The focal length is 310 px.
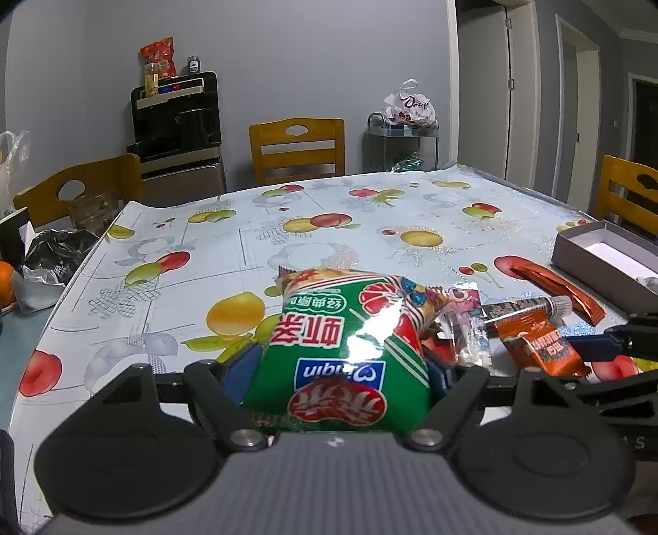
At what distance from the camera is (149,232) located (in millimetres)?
458

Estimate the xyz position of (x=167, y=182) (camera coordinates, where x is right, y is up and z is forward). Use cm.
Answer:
(-61.4, 34.0, 96.5)

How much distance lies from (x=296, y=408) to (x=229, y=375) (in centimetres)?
2.8

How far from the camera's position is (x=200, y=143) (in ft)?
3.693

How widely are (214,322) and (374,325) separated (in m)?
0.172

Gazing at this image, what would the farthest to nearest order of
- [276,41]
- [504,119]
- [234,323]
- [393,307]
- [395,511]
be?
[504,119]
[276,41]
[234,323]
[393,307]
[395,511]

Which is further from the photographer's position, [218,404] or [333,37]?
[333,37]

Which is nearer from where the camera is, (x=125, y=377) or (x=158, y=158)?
(x=125, y=377)

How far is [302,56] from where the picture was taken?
3.979ft

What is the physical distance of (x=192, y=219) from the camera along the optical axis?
49.5 centimetres

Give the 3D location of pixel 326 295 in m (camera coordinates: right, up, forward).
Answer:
(-0.004, -0.009, 0.142)

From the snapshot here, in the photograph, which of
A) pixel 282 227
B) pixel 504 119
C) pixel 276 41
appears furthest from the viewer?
pixel 504 119

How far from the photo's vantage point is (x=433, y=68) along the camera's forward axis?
4.668 feet

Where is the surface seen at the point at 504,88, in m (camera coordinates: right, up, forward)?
(1.428, 1.571, 1.931)

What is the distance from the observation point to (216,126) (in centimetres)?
118.5

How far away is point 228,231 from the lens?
0.429 metres

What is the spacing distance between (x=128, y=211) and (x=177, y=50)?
111.6 centimetres

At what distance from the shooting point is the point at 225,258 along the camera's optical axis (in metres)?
0.355

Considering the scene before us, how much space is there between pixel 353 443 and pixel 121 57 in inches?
68.05

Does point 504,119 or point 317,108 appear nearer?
point 317,108

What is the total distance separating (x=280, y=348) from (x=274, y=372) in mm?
11

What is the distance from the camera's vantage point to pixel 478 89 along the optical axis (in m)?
2.146

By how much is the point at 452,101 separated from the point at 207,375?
199.1 centimetres
